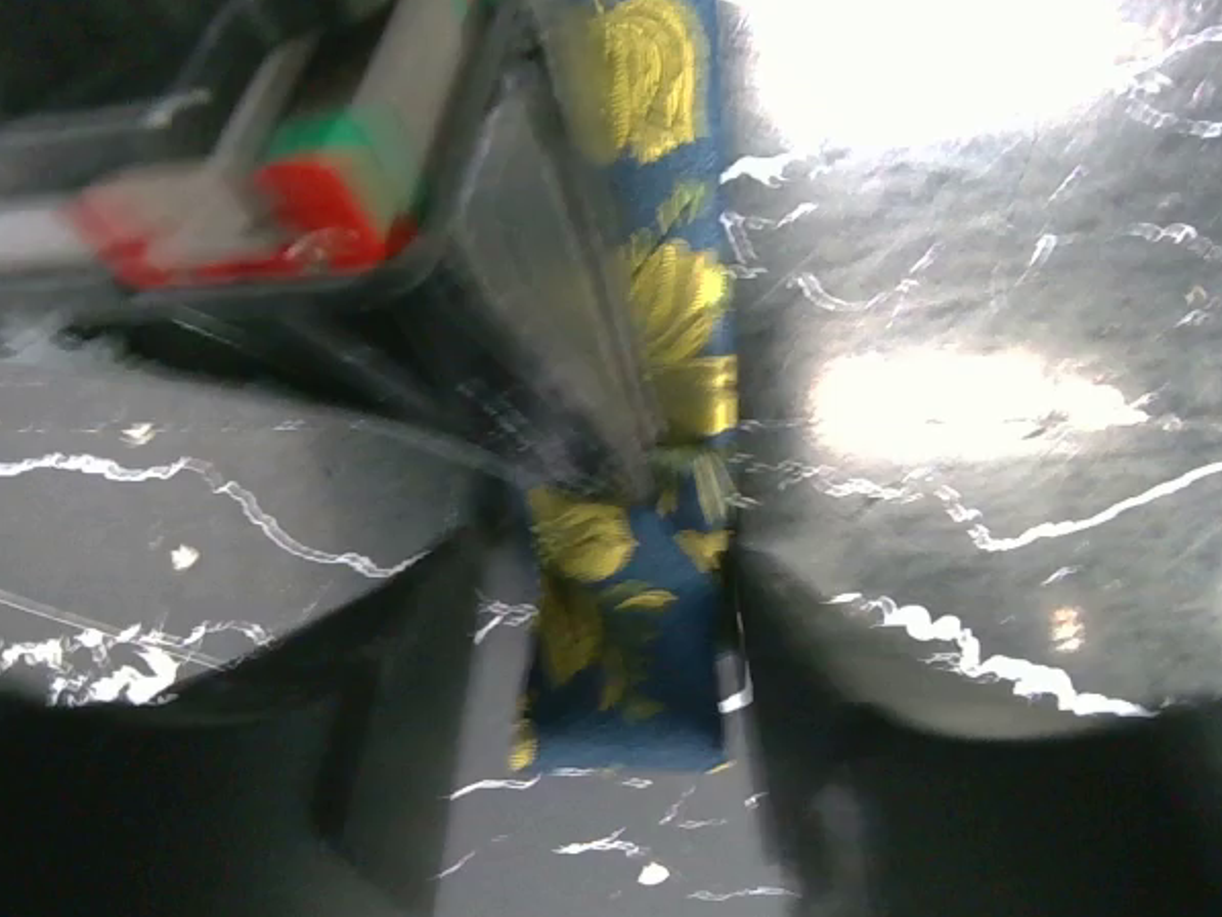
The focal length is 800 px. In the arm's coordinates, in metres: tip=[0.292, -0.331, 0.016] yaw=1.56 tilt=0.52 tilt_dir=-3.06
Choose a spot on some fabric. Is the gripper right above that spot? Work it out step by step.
Fabric: at (621, 680)
Where the gripper would land: (606, 551)
Gap right in the image ≈ 0.004 m
Gap up in the image ≈ -0.005 m
Image right, in the arm's axes = (cos(yaw), sin(yaw)) = (cos(1.56), sin(1.56)) = (0.011, 1.000)
Image up, in the arm's axes = (-sin(yaw), cos(yaw)) = (-1.000, 0.011)
Move = gap right × image right + gap up × image up = 0.004 × (0.011, 1.000) + (-0.005) × (-1.000, 0.011) = (0.005, 0.004) m
New position = tip + move = (0.292, -0.331) + (0.005, 0.004) = (0.297, -0.327) m
Length of the move = √(0.005² + 0.004²) = 0.006 m
Lined up (within 0.02 m)? 0.006 < 0.02, so yes
